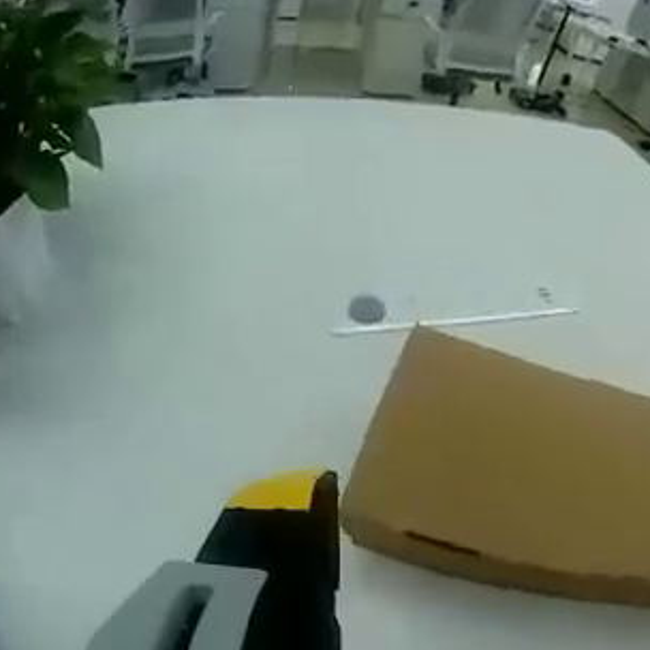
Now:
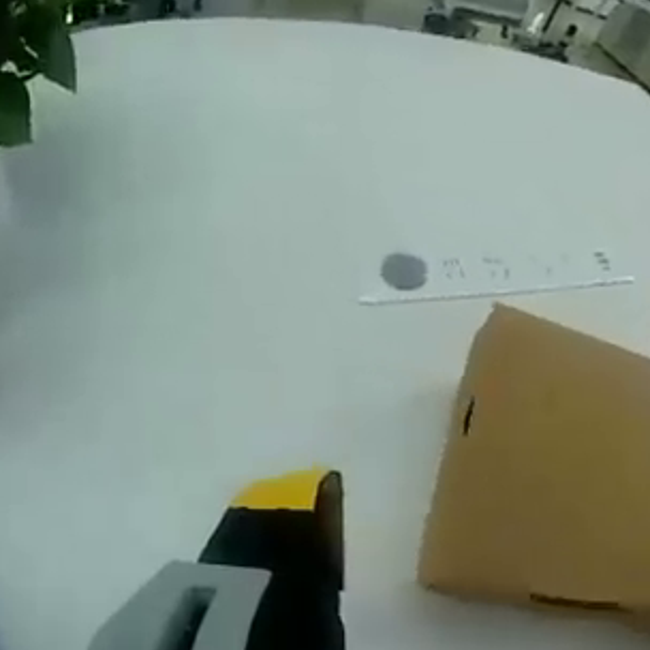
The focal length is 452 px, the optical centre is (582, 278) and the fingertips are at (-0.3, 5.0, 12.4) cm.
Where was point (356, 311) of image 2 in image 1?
[326, 342]
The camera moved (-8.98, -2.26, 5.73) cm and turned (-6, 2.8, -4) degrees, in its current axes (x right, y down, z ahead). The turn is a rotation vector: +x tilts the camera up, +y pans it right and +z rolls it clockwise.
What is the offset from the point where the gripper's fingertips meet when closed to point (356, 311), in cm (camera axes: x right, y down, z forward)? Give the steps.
In image 1: (326, 342)
Lens distortion: too large to triangulate
Depth ≈ 30.5 cm
Right of the camera ≈ -16.8 cm
Down from the camera ≈ 2.4 cm
From the fingertips = (right, down, depth) - fingertips = (-16.8, 2.4, 30.5) - (-0.3, 5.0, 12.4) = (-16.5, -2.6, 18.1) cm
If I closed now, would that point be between the fingertips? no
